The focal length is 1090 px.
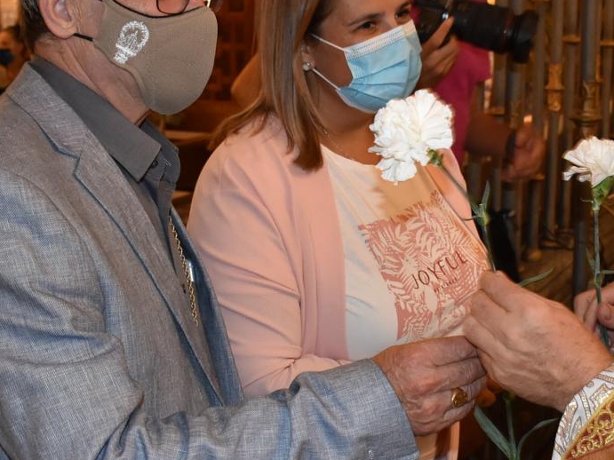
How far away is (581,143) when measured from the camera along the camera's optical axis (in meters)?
1.58

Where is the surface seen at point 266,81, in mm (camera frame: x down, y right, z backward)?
(-296, -79, -2188)

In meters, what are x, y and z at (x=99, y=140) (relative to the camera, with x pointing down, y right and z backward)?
(-0.13, -0.30, -1.62)

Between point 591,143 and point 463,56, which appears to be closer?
point 591,143

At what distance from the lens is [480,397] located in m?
2.12

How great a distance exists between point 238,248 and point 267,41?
468 millimetres

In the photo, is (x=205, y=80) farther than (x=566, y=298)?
No

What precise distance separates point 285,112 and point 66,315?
35.4 inches

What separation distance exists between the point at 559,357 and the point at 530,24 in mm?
1702

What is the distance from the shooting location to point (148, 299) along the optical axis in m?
1.51

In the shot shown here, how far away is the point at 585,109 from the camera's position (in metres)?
3.86

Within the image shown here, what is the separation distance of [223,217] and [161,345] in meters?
0.55

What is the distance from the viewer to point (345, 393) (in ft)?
4.81

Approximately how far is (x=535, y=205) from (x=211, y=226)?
7.94 feet

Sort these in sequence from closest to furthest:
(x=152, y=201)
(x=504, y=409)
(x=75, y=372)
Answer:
(x=75, y=372), (x=152, y=201), (x=504, y=409)

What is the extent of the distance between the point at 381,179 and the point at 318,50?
296 millimetres

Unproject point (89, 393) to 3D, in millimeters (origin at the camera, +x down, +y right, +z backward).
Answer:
(198, -260, -1340)

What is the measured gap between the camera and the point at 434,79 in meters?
2.94

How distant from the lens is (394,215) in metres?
2.15

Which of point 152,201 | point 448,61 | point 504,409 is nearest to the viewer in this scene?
point 152,201

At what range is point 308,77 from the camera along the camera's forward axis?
2239 mm

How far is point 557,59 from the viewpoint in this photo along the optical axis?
4.06 meters

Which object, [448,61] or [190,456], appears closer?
[190,456]
